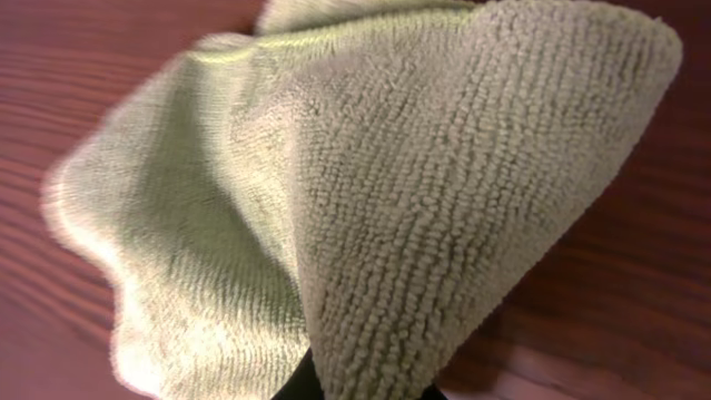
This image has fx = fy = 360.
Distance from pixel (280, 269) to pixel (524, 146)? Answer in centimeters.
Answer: 8.7cm.
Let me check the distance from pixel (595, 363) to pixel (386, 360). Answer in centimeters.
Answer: 7.7cm.
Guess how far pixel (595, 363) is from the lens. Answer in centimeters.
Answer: 10.3cm.
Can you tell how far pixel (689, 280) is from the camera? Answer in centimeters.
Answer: 9.4cm.
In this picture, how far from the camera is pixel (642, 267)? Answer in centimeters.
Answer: 9.8cm.
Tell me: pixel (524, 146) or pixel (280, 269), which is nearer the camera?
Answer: Pixel (524, 146).
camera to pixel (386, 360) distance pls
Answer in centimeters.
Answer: 6.4cm.
